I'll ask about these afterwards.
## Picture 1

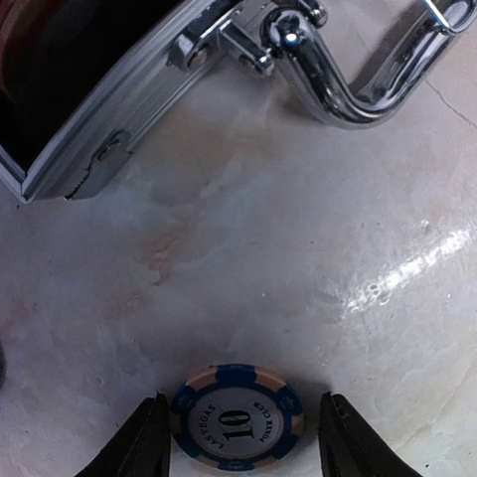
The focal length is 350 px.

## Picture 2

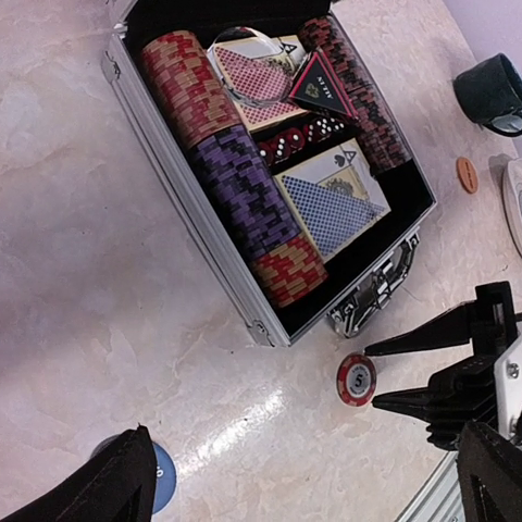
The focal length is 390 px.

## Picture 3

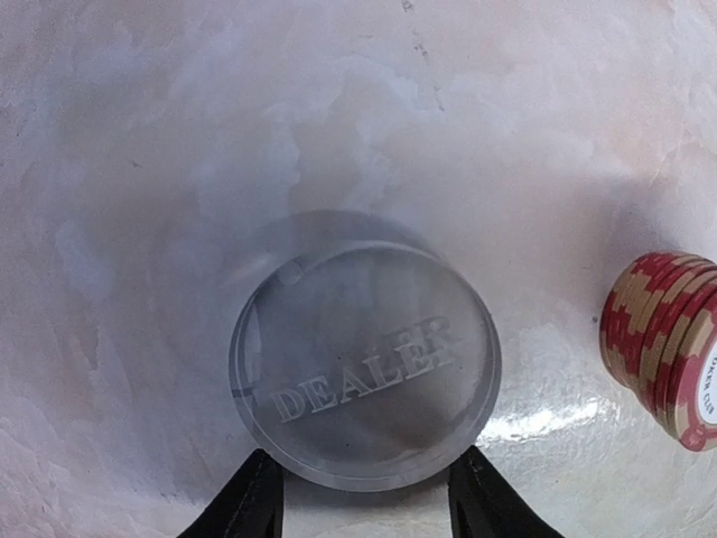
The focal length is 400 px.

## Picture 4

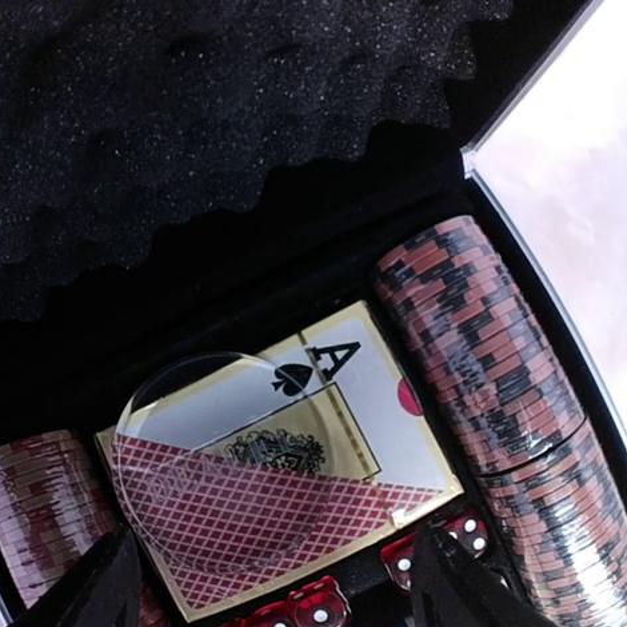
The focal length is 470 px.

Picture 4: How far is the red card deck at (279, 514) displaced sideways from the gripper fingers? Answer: Right 2 millimeters
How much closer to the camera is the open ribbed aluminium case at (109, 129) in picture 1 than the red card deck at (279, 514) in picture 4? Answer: 61 millimeters
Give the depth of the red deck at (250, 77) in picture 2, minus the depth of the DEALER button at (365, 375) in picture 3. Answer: 137 millimeters
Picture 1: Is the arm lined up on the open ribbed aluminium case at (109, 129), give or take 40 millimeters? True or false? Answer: False
